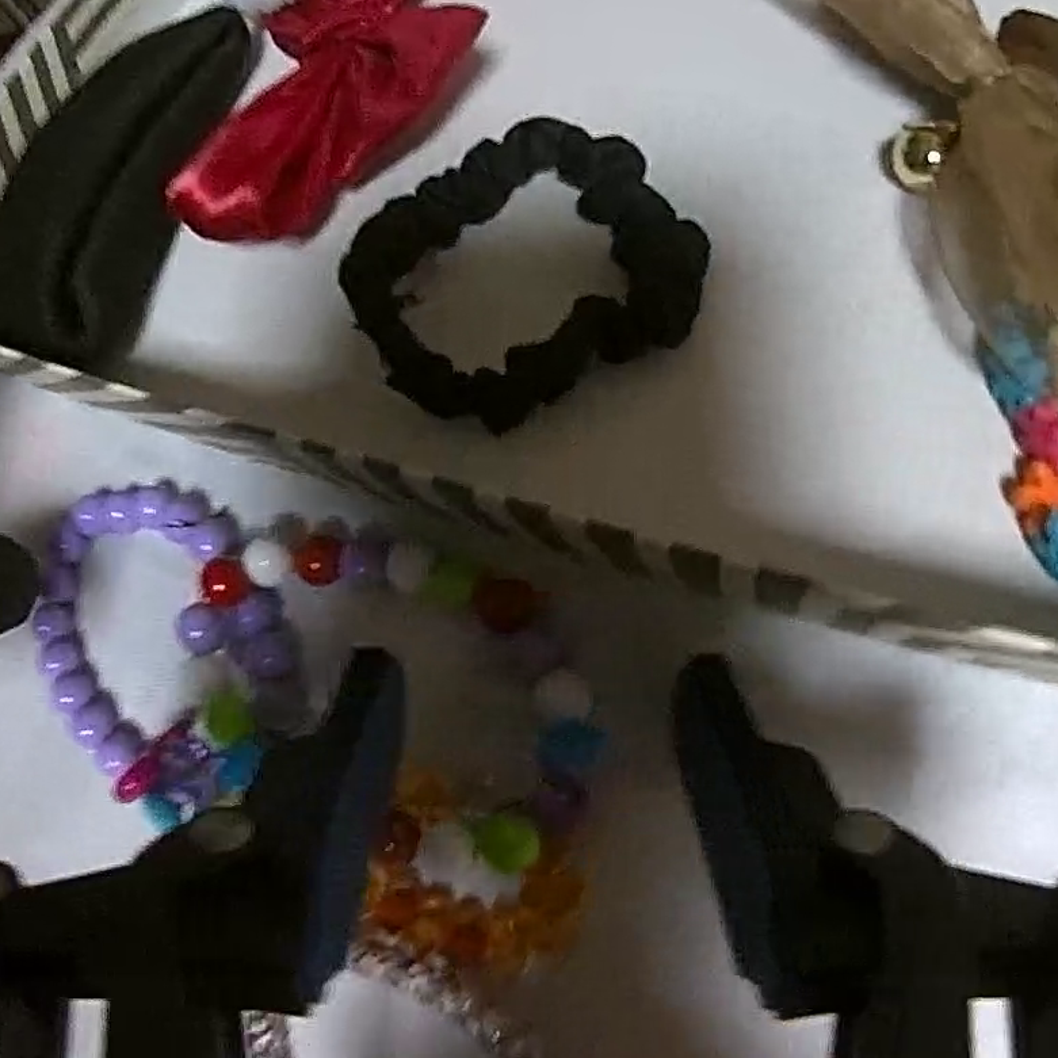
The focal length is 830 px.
The black scrunchie measures 6.1 centimeters across.
Measured from the camera, the red bow is 16.6 centimeters away.
